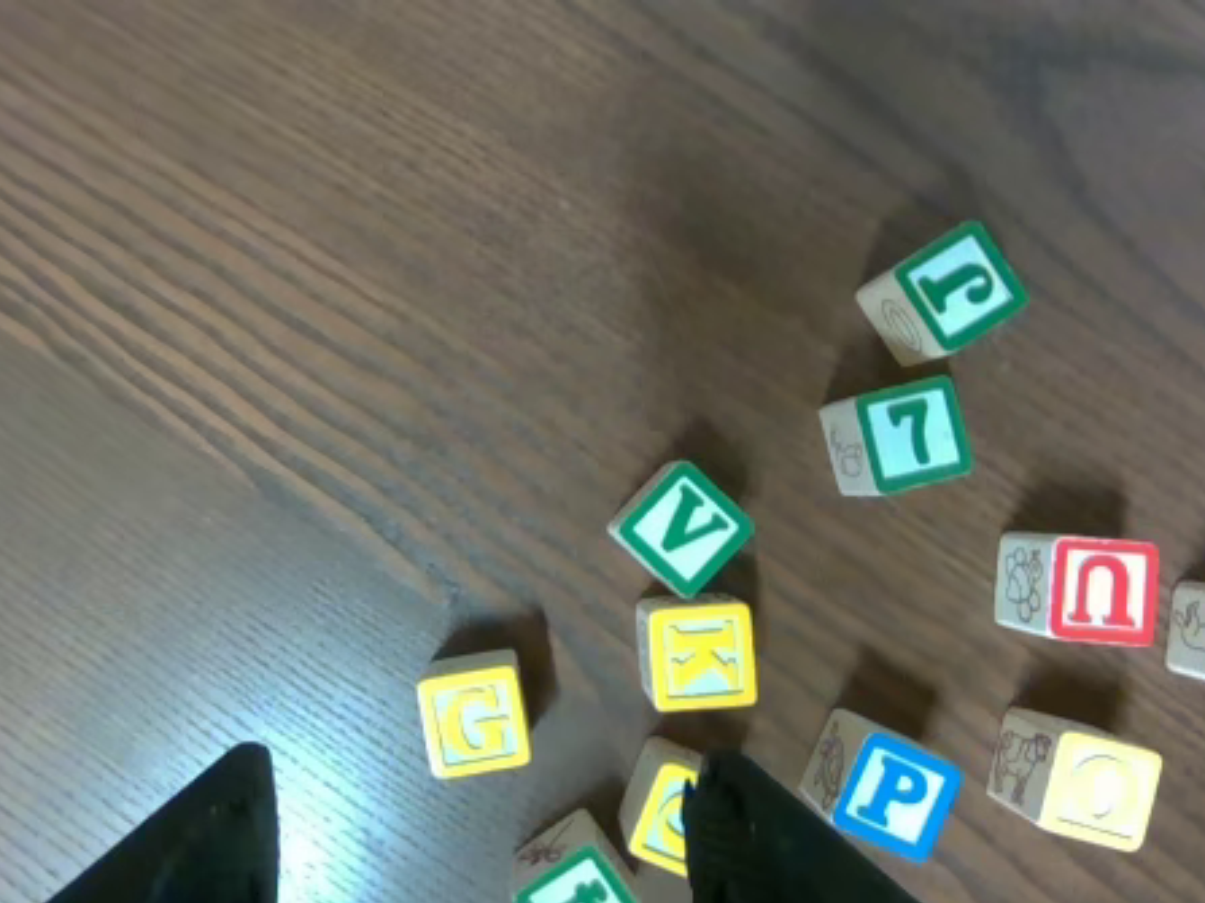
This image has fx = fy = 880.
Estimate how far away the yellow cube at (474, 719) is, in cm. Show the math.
True span: about 3.4 cm
Edge pixels: (464, 659), (483, 773)
Span in pixels = sqrt((483 - 464)^2 + (773 - 659)^2) = 116 px
Depth = focal length * true span / span in pixels = 880 * 3.4 / 116 = 25.8 cm
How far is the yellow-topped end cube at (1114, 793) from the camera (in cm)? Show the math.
True span: about 3.0 cm
Edge pixels: (1049, 776), (1153, 804)
Span in pixels = sqrt((1153 - 1049)^2 + (804 - 776)^2) = 108 px
Depth = focal length * true span / span in pixels = 880 * 3.0 / 108 = 24.4 cm
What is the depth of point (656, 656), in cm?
25.8
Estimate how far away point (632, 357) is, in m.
0.289
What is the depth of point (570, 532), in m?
0.289
